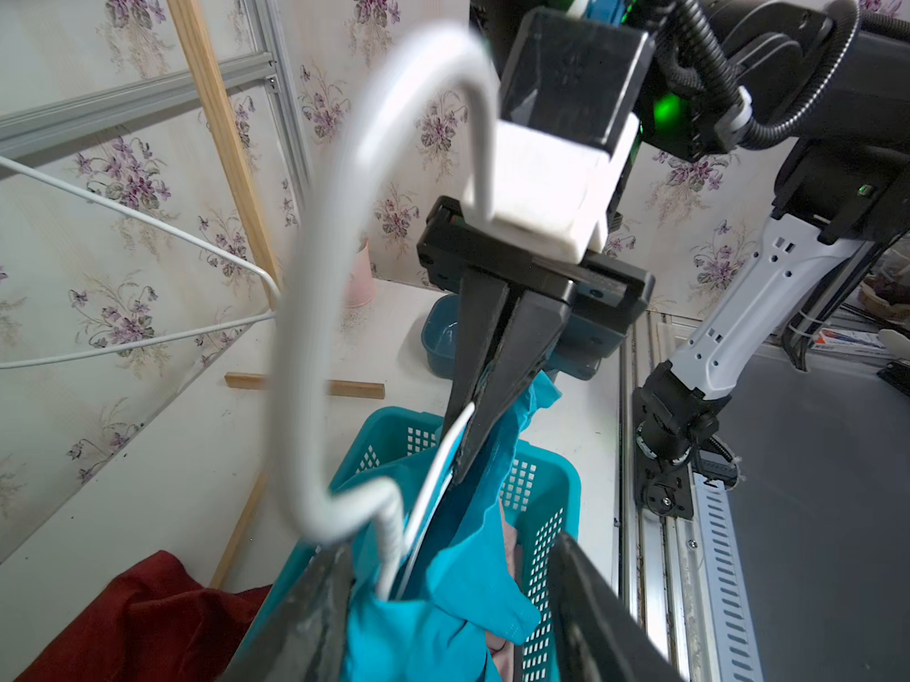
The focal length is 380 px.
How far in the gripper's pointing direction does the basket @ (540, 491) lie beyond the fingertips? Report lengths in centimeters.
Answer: Around 27.2 centimeters to go.
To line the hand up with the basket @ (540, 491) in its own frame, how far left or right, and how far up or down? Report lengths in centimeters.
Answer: In the gripper frame, pointing the fingers straight at the basket @ (540, 491) calls for a shift of 10.7 centimeters to the right and 27.9 centimeters down.
